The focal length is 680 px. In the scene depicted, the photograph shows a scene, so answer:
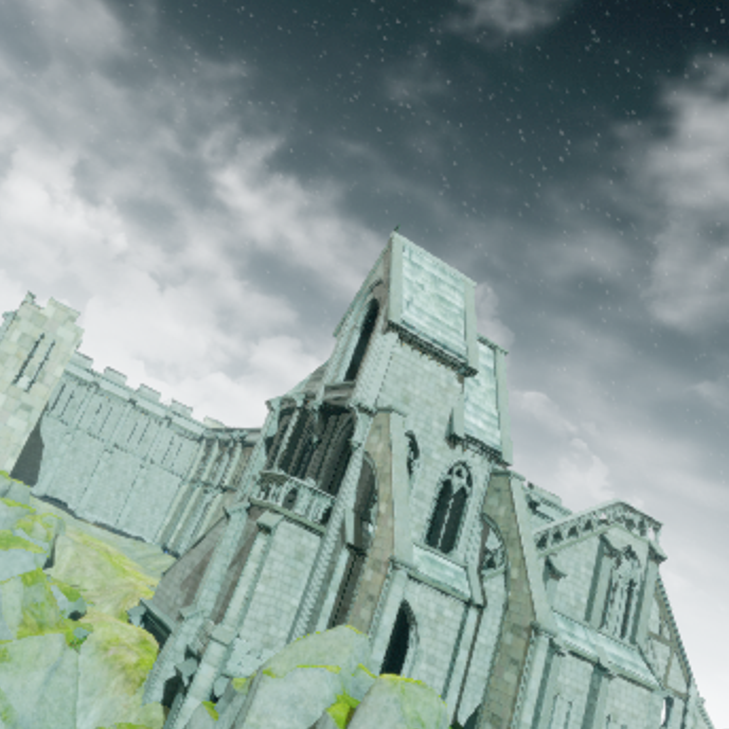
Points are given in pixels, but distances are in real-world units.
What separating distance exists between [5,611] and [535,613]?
20.6 metres

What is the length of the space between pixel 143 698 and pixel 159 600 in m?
7.83

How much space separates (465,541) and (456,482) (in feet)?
8.64

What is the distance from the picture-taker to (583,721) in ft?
116

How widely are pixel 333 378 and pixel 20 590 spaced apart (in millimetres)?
16592

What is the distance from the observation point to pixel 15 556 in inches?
1517

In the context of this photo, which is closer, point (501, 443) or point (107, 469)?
point (501, 443)

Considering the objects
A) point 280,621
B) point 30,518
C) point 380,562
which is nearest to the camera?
point 380,562

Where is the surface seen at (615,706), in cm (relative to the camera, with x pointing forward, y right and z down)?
(3672, 1147, 1602)

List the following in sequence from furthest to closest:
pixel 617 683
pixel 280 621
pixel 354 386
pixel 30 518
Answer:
pixel 30 518, pixel 617 683, pixel 354 386, pixel 280 621

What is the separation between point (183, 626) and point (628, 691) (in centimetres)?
2206

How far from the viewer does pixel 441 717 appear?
20357mm

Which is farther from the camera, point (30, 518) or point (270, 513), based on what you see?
point (30, 518)

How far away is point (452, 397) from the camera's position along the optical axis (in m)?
34.0

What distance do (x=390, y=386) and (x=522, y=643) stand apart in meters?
11.2

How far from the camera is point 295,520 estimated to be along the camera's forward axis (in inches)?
1157

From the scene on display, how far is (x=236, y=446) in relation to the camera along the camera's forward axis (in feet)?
187

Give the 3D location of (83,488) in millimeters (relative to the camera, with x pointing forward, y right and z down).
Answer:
(57877, -24557, 10948)

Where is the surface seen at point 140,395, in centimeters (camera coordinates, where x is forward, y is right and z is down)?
(6124, -2082, 305)

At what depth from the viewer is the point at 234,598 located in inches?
1095

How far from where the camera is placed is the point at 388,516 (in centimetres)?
2723

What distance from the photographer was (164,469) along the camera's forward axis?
62.0 m

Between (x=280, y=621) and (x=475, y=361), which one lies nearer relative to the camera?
(x=280, y=621)
